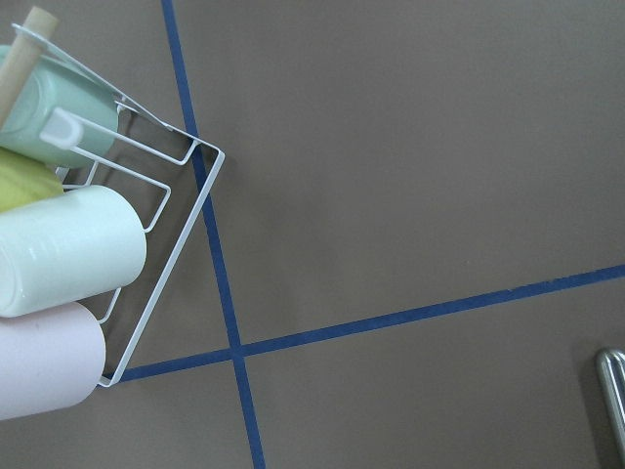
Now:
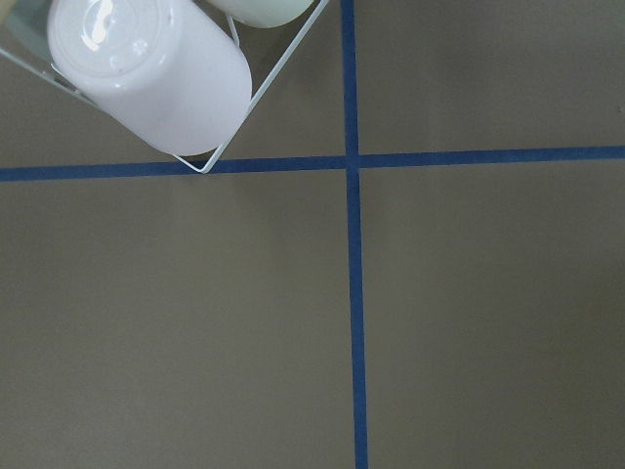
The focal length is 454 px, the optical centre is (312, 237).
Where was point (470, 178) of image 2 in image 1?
[342, 349]
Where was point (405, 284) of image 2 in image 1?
[302, 456]
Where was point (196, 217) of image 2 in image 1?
[115, 422]
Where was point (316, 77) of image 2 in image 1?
[195, 286]
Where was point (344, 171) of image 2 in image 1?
[231, 362]
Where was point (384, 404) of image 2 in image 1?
out of view
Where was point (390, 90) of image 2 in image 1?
[258, 285]
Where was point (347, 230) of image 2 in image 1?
[242, 413]
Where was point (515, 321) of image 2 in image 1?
out of view
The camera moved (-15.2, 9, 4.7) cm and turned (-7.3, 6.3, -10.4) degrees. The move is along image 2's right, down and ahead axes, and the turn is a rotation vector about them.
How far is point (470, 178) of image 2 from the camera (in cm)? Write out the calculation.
Same point in image 1: (342, 349)
Lens distortion: small
Without the rotation = (342, 349) rotated by (7.3, -6.3, 10.4) degrees = (277, 289)
Shift in x = 277 − 470 = -193 px
Pixels from centre = 277 − 312 = -35 px
Depth = (focal length × move right − pixels from centre × move ahead) ÷ shift = (454 × (-15.2) − (-35) × 4.7) ÷ (-193) = (-6900.8 − (-164.5)) ÷ (-193) = -6736.3 ÷ (-193) = 34.9 cm
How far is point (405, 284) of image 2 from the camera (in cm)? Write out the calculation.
Same point in image 1: (302, 456)
Lens distortion: small
Without the rotation = (302, 456) rotated by (7.3, -6.3, 10.4) degrees = (221, 381)
Shift in x = 221 − 405 = -184 px
Pixels from centre = 221 − 312 = -91 px
Depth = (focal length × move right − pixels from centre × move ahead) ÷ shift = (454 × (-15.2) − (-91) × 4.7) ÷ (-184) = (-6900.8 − (-427.7)) ÷ (-184) = -6473.1 ÷ (-184) = 35.2 cm
